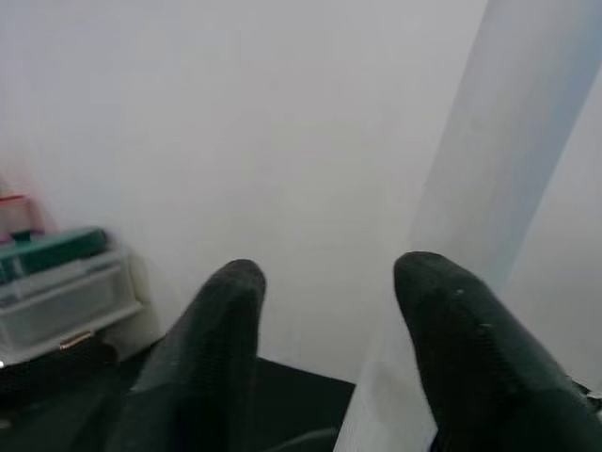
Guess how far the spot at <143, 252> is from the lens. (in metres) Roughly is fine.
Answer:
0.89
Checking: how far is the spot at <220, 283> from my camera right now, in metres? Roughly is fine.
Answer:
0.08
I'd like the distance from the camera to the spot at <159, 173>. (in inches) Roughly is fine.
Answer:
31
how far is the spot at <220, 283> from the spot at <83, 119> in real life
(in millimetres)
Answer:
923
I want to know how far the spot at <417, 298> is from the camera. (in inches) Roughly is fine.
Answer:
3
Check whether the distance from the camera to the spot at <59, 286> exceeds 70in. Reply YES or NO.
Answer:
NO
